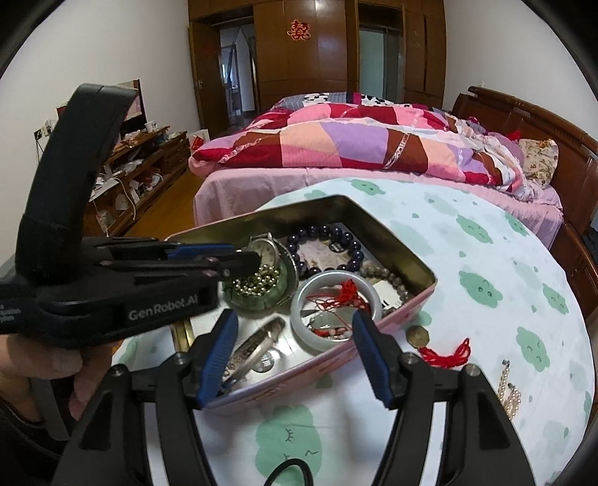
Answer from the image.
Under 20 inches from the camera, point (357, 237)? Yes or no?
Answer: yes
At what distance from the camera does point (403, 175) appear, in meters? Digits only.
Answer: 0.738
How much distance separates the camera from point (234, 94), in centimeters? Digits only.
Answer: 358.5
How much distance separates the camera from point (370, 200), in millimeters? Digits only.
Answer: 318
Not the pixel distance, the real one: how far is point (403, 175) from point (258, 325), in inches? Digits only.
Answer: 31.2
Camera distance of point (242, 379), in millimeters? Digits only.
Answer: 144
